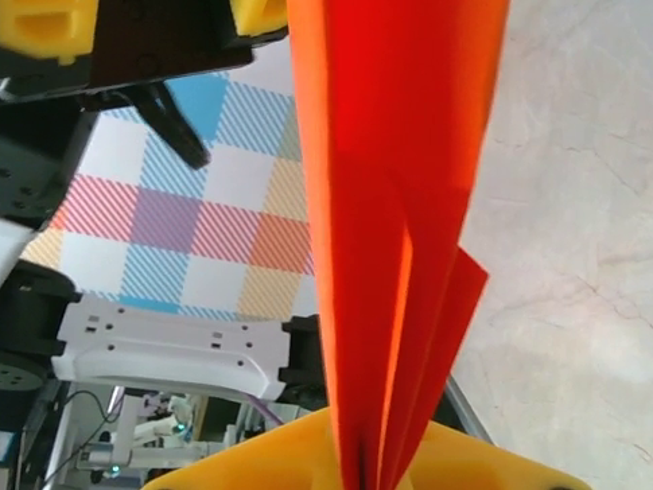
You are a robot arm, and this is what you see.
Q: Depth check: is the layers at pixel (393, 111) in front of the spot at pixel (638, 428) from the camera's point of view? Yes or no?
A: yes
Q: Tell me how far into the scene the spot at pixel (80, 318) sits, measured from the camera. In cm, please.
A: From where the picture was taken, the spot at pixel (80, 318) is about 45.4 cm away.
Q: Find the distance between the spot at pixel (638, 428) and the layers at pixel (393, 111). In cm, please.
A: As the crow flies, the spot at pixel (638, 428) to the layers at pixel (393, 111) is 31.3 cm.
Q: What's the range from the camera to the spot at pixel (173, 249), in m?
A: The camera sees the spot at pixel (173, 249) at a depth of 0.782 m.
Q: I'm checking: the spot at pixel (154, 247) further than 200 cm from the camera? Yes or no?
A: no
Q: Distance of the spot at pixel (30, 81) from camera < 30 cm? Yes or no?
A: yes
